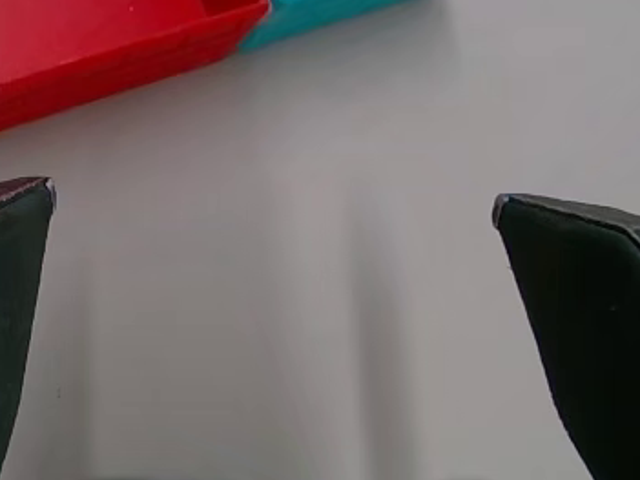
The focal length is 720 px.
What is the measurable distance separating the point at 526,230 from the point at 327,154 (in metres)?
0.105

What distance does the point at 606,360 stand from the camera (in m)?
0.083

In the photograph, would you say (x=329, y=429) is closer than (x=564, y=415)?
No

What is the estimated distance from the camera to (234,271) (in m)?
0.182

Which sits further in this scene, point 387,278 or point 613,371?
point 387,278

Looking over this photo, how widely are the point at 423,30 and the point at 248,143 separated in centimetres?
7.0

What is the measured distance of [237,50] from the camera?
0.186 metres

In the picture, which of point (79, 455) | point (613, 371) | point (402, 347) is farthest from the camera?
point (402, 347)

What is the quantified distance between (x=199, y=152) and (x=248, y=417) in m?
0.067

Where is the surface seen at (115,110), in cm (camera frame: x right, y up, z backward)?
(-5.1, 3.2, -17.4)

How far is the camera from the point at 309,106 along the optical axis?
19.8 cm

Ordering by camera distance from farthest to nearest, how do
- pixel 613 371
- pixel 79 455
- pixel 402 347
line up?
pixel 402 347
pixel 79 455
pixel 613 371

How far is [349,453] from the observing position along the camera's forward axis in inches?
7.47

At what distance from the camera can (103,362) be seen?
0.539ft

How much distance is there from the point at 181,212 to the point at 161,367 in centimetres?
3.8

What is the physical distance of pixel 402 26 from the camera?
21.5cm

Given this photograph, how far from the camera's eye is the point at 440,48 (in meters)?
0.220

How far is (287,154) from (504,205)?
0.316ft

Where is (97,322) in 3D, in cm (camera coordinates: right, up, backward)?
(-5.2, -1.9, -16.5)

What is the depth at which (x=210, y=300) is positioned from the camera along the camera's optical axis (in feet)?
0.585

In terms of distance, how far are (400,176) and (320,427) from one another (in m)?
0.072

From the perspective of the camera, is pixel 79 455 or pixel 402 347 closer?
pixel 79 455

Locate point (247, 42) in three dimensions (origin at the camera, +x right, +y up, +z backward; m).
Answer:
(-0.019, 0.051, -0.183)
